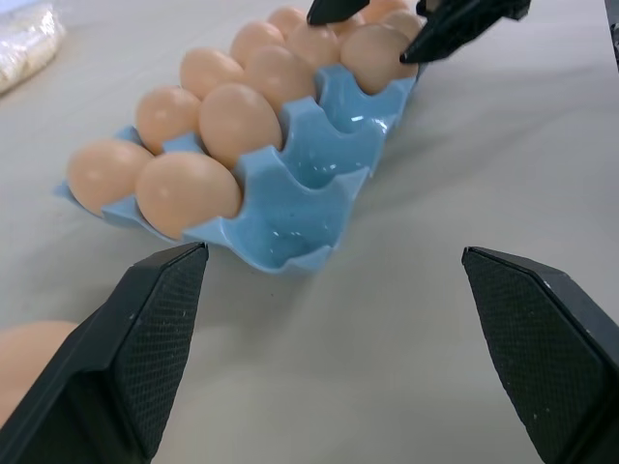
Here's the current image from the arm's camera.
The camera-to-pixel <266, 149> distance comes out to 17.4 centimeters.
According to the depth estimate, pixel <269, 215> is 17.1 centimeters from the camera.
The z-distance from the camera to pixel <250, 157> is 17.2 centimeters.
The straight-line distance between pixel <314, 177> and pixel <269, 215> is 3.8 centimeters.
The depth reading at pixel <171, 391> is 7.6 centimeters.
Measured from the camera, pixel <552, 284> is 7.1 centimeters away.
